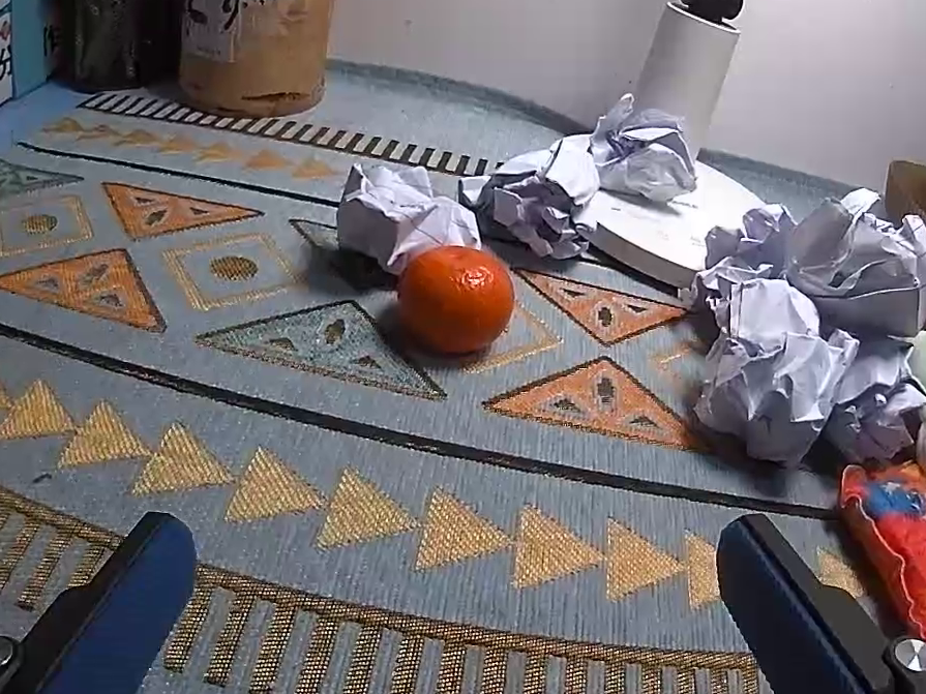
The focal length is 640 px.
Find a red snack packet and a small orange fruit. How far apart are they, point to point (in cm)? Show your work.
Red snack packet: at (893, 511), depth: about 17.6 cm
Small orange fruit: at (456, 296), depth: about 21.1 cm
Difference in the image plane: about 16.8 cm
Depth difference = 21.1 - 17.6 = 3.5 cm
Distance = sqrt(difference in the image plane^2 + depth difference^2) = sqrt(16.8^2 + 3.5^2) = 17.2 cm
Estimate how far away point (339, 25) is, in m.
0.397
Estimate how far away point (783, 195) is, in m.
0.414
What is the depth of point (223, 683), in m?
0.123
